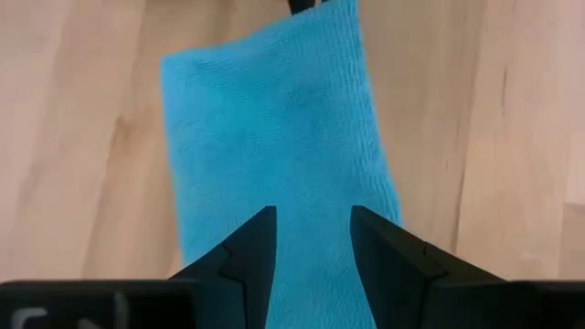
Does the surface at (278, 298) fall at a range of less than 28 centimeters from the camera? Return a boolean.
True
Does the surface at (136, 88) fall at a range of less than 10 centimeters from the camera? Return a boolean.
False
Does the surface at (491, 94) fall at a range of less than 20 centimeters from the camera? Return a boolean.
True
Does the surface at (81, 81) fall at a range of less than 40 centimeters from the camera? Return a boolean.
True
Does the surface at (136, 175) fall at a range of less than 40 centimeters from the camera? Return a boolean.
True
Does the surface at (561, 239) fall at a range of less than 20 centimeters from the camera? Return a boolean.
True
